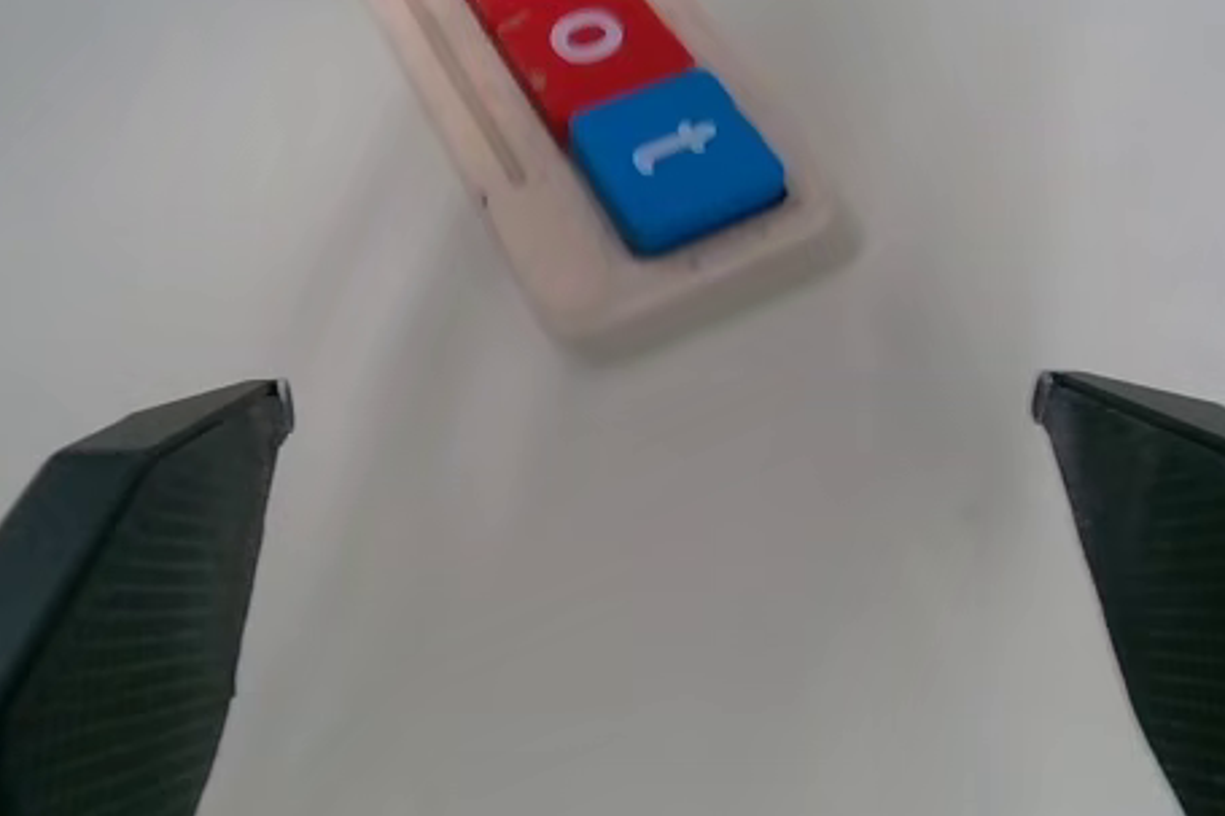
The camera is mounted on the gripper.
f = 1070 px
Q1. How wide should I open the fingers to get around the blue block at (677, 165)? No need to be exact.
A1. about 3 centimeters

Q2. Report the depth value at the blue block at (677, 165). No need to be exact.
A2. about 20 centimeters

